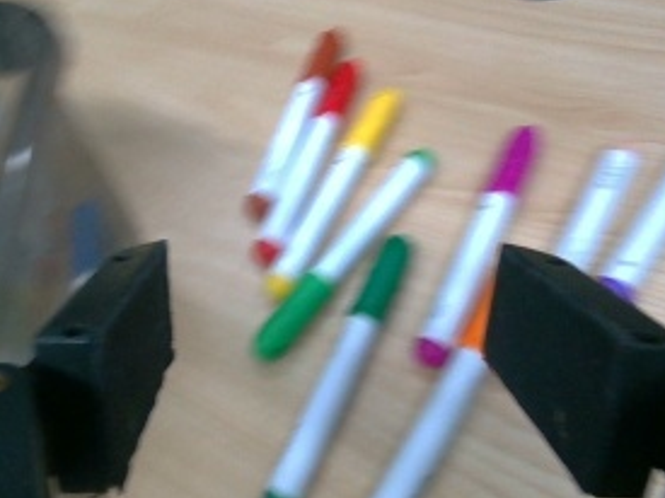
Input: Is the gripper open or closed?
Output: The gripper is open.
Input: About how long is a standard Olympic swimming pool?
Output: 50 metres
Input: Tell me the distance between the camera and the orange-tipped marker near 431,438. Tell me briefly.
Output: 21.2 cm, roughly.
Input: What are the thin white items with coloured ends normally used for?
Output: Drawing and colouring
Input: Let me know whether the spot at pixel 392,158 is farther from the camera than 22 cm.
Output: Yes
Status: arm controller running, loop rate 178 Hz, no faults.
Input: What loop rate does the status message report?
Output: The reported loop rate is 178 Hz.
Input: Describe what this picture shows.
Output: Several markers with coloured caps lie on a light wooden surface, with two dark gripper jaws in front and part of a see-through container at the left.
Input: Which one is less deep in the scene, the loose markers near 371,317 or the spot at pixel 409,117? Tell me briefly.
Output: The loose markers near 371,317 are nearer the lens.
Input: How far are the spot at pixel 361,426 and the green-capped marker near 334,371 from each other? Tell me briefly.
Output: Around 2.7 cm, point to point.
